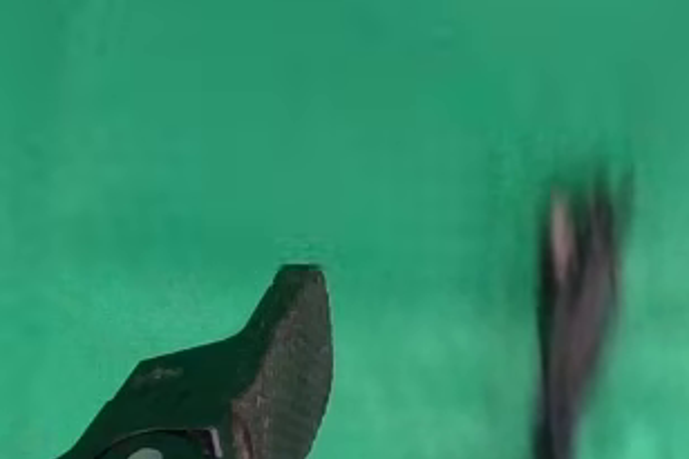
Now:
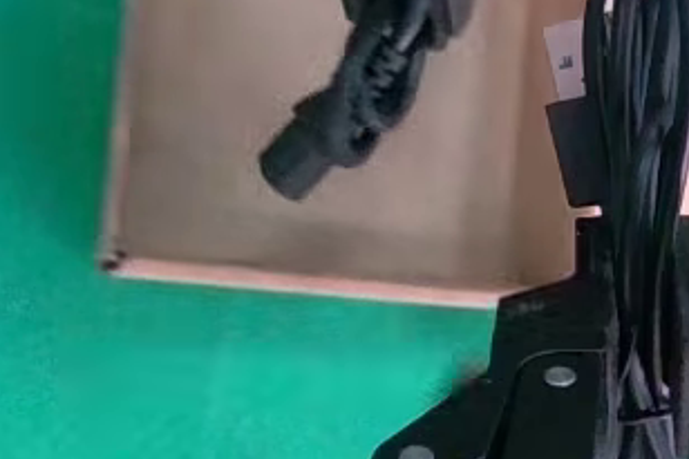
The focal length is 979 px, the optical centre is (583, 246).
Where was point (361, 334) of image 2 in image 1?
out of view
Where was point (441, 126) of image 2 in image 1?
out of view
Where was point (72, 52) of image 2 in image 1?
out of view
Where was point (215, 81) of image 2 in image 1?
out of view
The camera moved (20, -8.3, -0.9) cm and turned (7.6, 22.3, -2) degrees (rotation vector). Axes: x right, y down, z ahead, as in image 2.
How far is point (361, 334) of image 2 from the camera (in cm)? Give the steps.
In image 1: out of view, so can't triangulate
Estimated depth: about 39.4 cm
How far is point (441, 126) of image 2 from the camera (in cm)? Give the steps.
In image 1: out of view, so can't triangulate
Estimated depth: about 41.5 cm
